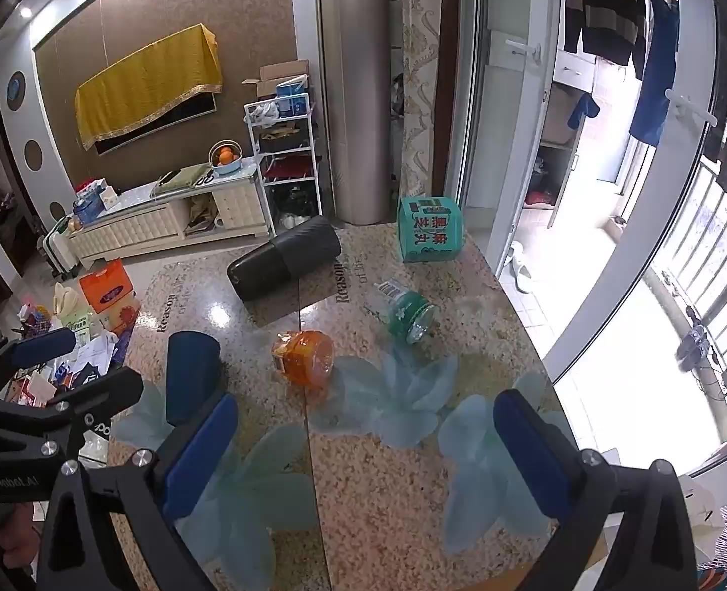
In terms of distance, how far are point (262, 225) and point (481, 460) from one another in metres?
1.747

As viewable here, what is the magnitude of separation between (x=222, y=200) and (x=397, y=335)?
5.297ft

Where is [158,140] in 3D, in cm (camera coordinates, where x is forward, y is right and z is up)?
(154.4, -139.7, 106.5)

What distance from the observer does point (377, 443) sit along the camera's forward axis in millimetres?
323

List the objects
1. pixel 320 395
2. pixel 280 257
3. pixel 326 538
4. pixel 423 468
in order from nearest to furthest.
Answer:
1. pixel 326 538
2. pixel 423 468
3. pixel 320 395
4. pixel 280 257

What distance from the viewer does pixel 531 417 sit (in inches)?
3.38

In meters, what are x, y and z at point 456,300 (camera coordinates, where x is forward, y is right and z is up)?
(0.459, 0.144, -0.008)

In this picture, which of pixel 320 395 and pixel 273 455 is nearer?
pixel 273 455

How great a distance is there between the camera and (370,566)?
22.4 cm

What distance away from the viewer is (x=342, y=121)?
1.379 meters

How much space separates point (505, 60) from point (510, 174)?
29.17 inches

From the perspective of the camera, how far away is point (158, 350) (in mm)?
414

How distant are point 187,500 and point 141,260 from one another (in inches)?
91.24

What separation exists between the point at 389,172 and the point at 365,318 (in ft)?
4.771

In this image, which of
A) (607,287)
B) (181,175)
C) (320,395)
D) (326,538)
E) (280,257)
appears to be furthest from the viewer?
(181,175)

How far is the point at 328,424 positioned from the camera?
0.339 m

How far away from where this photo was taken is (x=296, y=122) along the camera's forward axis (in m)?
1.398

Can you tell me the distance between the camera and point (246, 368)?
0.393m

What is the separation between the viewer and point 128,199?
5.148ft

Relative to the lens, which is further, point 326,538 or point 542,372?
point 542,372

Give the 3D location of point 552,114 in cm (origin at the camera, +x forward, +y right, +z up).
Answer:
(127.9, 107.1, 105.0)

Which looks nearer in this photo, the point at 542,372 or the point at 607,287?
the point at 542,372

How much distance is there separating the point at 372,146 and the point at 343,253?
3.888 ft
